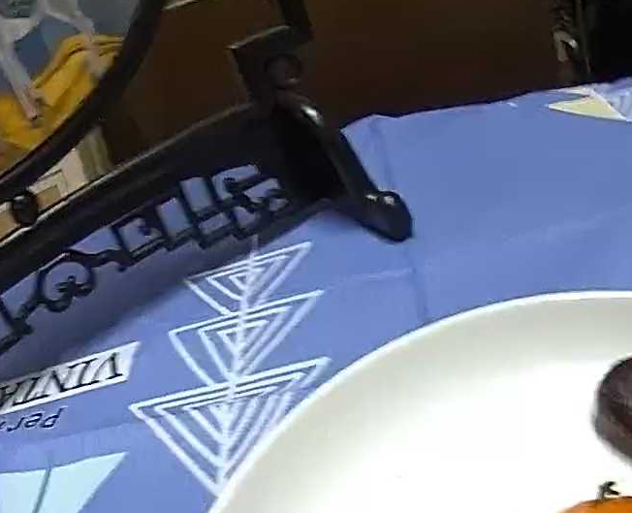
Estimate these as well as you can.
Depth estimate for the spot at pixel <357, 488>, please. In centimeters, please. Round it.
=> 19
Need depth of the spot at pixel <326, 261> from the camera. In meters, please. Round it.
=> 0.36
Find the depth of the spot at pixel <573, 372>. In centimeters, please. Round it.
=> 21
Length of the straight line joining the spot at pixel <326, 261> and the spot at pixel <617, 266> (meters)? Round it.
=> 0.17
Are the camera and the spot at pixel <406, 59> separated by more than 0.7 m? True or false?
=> True
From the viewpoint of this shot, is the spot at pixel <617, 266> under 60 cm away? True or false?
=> True
